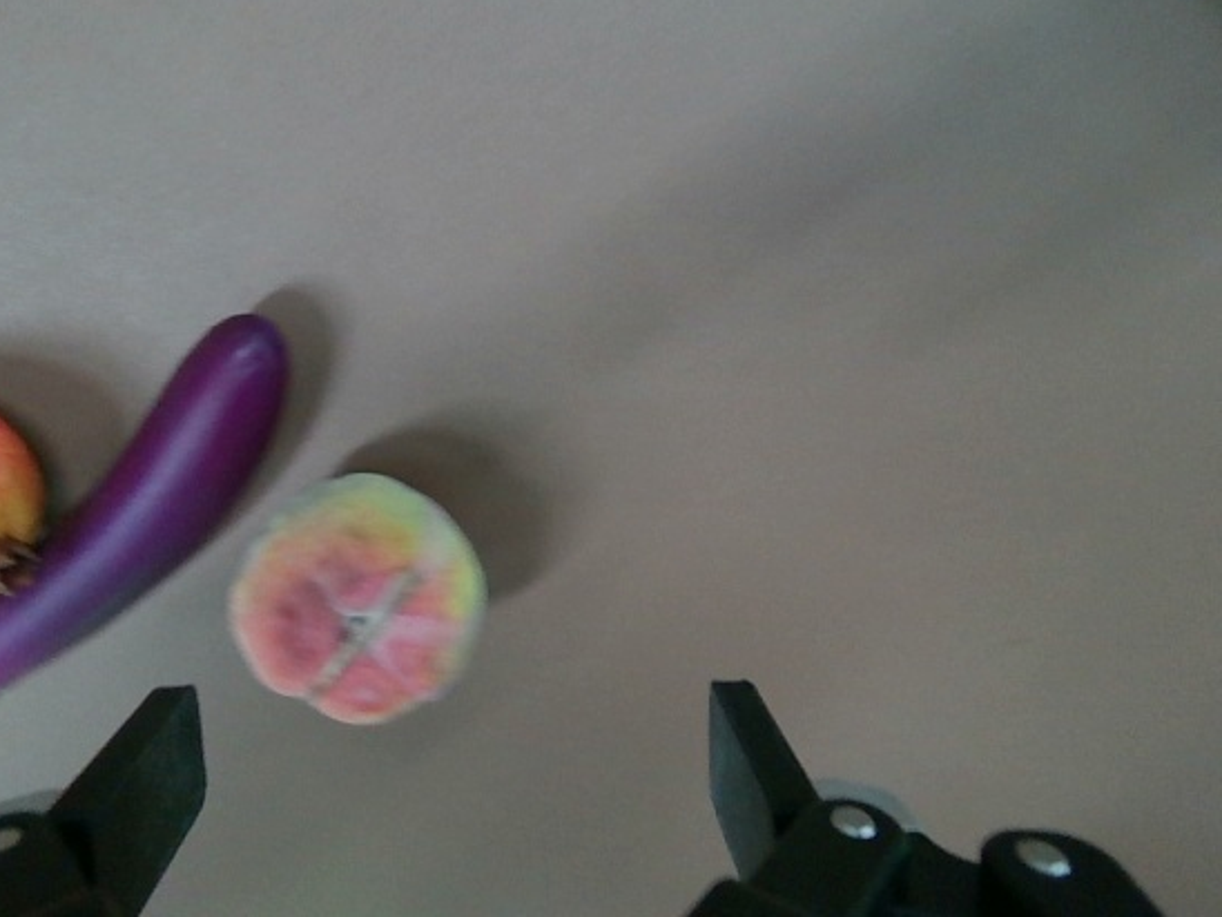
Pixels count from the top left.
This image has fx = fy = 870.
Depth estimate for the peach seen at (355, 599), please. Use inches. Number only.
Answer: 9.8
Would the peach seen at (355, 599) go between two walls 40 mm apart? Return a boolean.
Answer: False
